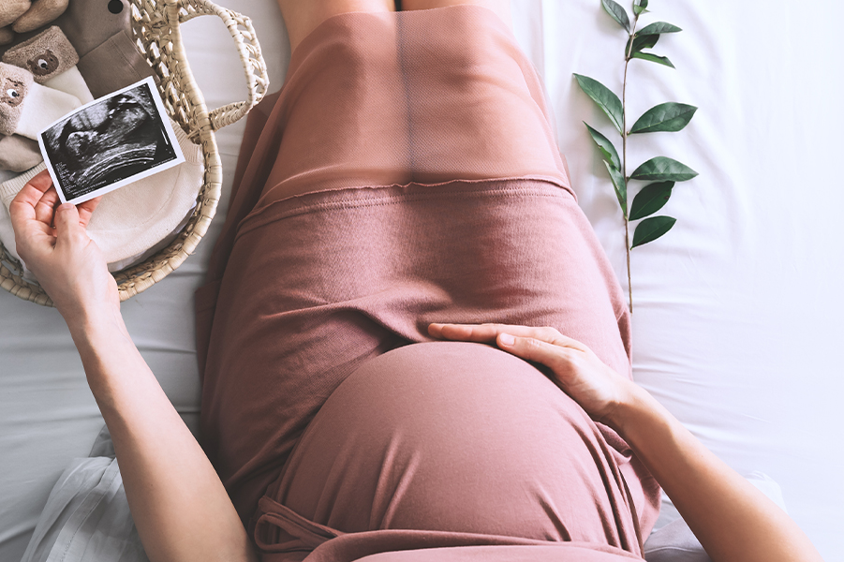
Q: What is the true length of the ultrasound photo, not its size in pixels (meters)? Round it.
A: 0.11 m
Q: From this vantage point, how far off is the ultrasound photo (meters)? Round it.
A: 0.68 m
